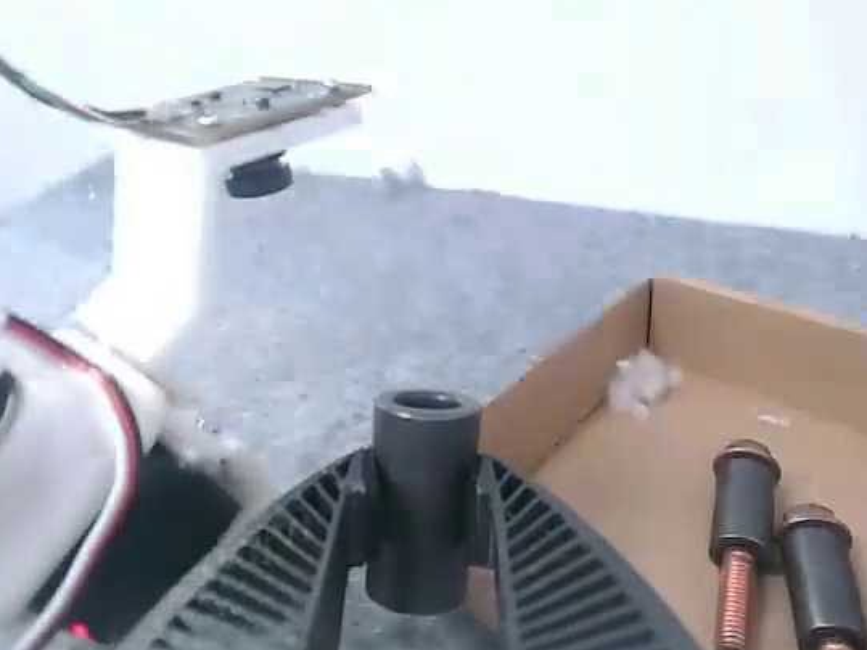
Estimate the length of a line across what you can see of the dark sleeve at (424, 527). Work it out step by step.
Actual size ≈ 3.8 cm
Opposite edges: (424, 390), (424, 613)
Apparent size = 613 - 390 = 223 px
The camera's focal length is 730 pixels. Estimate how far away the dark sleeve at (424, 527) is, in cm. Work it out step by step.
Depth = focal length × actual size / apparent size = 730 × 3.8 / 223 = 12.4 cm
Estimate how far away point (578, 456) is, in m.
0.270
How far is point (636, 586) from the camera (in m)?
0.091
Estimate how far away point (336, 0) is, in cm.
45.8
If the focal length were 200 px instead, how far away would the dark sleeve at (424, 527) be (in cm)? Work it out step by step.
Depth = focal length × actual size / apparent size = 200 × 3.8 / 223 = 3.4 cm
